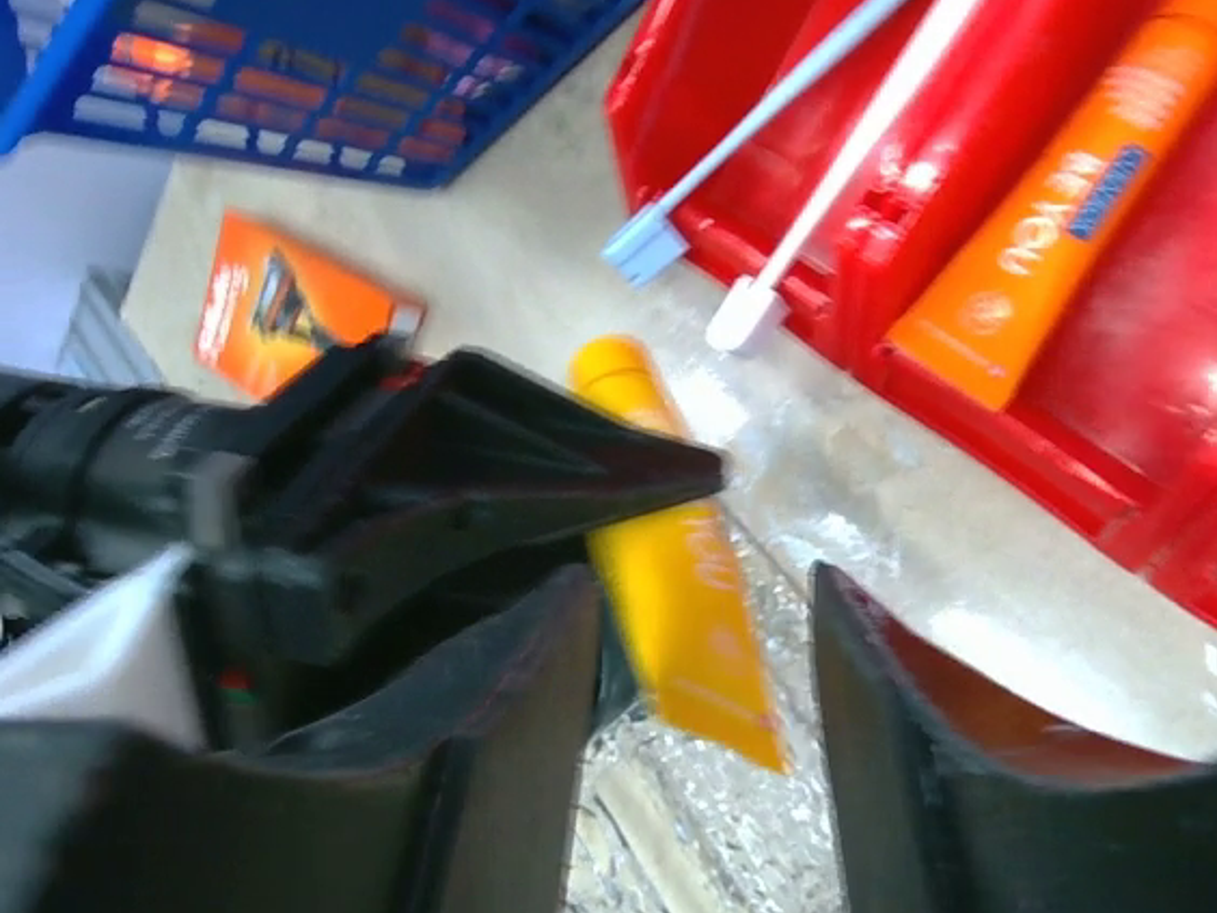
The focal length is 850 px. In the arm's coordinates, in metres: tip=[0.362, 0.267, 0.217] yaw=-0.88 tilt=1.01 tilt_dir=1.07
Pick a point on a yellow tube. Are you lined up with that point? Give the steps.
Yellow tube: pixel (669, 566)
Spot straight below the gripper: (974, 535)
Error right in the image ≈ -0.035 m
Error up in the image ≈ -0.001 m
Image right, in the arm's axes = (cos(yaw), sin(yaw)) = (cos(-0.88), sin(-0.88)) = (0.637, -0.771)
Image up, in the arm's axes = (-sin(yaw), cos(yaw)) = (0.771, 0.637)
Move = error right × image right + error up × image up = -0.035 × (0.637, -0.771) + (-0.001) × (0.771, 0.637) = (-0.023, 0.026) m
New position = tip + move = (0.362, 0.267) + (-0.023, 0.026) = (0.339, 0.293) m
Distance to move = √((-0.023)² + 0.026²) = 0.035 m
Lined up (within 0.02 m)? 0.035 ≥ 0.02, so no
